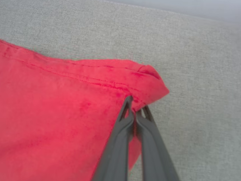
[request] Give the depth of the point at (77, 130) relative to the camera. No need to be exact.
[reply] 18 centimetres
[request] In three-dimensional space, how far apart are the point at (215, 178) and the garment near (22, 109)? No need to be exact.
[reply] 27 centimetres
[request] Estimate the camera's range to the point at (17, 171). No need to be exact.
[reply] 17 centimetres
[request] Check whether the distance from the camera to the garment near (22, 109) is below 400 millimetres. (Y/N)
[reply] Y
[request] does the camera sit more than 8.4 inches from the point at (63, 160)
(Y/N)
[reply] N
